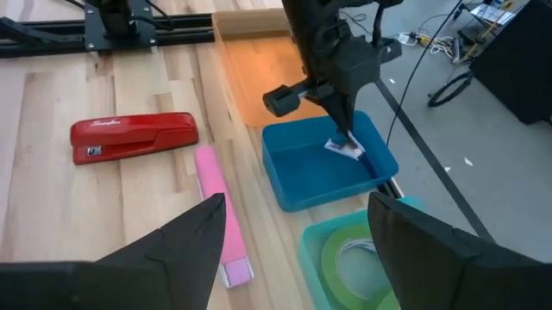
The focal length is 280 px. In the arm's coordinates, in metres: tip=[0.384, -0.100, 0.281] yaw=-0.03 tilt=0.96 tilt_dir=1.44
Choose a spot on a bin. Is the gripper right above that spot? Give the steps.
Bin: at (304, 170)
Where the gripper would land: (248, 300)
Gap right in the picture ≈ 0.080 m
Gap up in the picture ≈ 0.195 m
Picture right, in the arm's axes = (cos(yaw), sin(yaw)) = (cos(-0.03), sin(-0.03)) = (1.000, -0.030)
Picture up, in the arm's axes = (-sin(yaw), cos(yaw)) = (0.030, 1.000)
Move = gap right × picture right + gap up × picture up = 0.080 × (1.000, -0.030) + 0.195 × (0.030, 1.000) = (0.086, 0.193) m
New position = tip + move = (0.384, -0.100) + (0.086, 0.193) = (0.470, 0.093) m
Distance to move = √(0.086² + 0.193²) = 0.211 m
Lined up (within 0.02 m)? 0.211 ≥ 0.02, so no
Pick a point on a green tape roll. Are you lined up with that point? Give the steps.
Green tape roll: at (353, 257)
Where the gripper would land: (248, 300)
Gap right in the picture ≈ 0.145 m
Gap up in the picture ≈ 0.058 m
Picture right, in the arm's axes = (cos(yaw), sin(yaw)) = (cos(-0.03), sin(-0.03)) = (1.000, -0.030)
Picture up, in the arm's axes = (-sin(yaw), cos(yaw)) = (0.030, 1.000)
Move = gap right × picture right + gap up × picture up = 0.145 × (1.000, -0.030) + 0.058 × (0.030, 1.000) = (0.147, 0.054) m
New position = tip + move = (0.384, -0.100) + (0.147, 0.054) = (0.531, -0.046) m
Distance to move = √(0.147² + 0.054²) = 0.157 m
Lined up (within 0.02 m)? 0.157 ≥ 0.02, so no
